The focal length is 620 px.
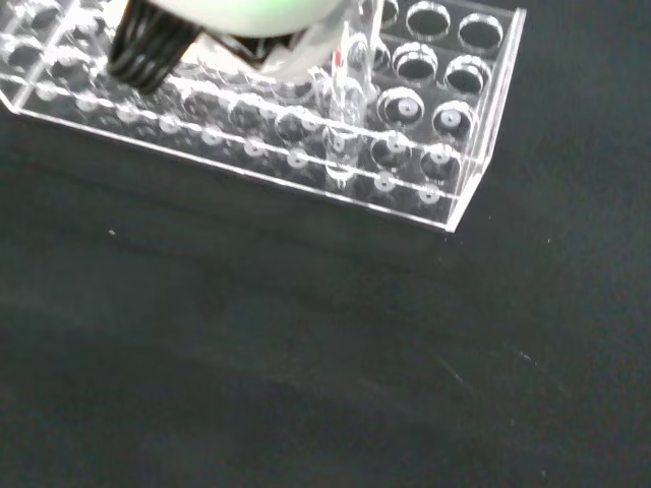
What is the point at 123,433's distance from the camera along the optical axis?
11.14 inches

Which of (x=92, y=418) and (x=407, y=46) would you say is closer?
(x=92, y=418)

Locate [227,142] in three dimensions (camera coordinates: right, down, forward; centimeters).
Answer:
(-5.6, -5.7, 34.6)

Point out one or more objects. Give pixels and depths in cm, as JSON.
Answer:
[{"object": "tube", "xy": [347, 98], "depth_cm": 29.3}, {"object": "rack", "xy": [448, 121], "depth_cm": 35.1}]

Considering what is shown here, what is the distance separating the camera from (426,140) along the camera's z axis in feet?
1.136

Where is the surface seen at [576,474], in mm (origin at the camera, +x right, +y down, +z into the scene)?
(111, 103, 282)

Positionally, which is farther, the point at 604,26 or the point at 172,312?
the point at 604,26

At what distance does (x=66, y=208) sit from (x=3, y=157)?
0.049 metres

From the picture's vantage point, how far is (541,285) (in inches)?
12.48

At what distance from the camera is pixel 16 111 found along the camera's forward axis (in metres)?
0.349

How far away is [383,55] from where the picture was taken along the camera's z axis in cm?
36.7

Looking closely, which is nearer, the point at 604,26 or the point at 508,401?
the point at 508,401

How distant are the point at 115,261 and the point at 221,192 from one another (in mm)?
65

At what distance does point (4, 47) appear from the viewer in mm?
354

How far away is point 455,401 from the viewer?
0.293 meters

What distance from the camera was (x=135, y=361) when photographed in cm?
29.6

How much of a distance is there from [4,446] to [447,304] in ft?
0.705

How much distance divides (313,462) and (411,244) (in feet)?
0.388
